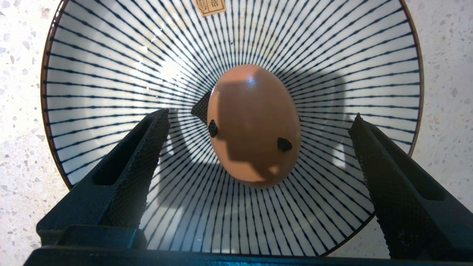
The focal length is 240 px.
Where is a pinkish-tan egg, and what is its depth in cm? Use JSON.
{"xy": [253, 126], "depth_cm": 9.7}
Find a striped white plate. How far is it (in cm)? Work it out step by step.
Position in the image: (92, 55)
Edge pixels: (45, 128), (418, 128)
Span in pixels = 418 - 45 = 373 px
Physical span ≈ 17.8 cm
Depth = focal length × physical span / span in pixels = 240 × 17.8 / 373 = 11.5 cm
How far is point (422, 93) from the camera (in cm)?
11.5
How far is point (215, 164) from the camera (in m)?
0.142
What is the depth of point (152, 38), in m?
0.124
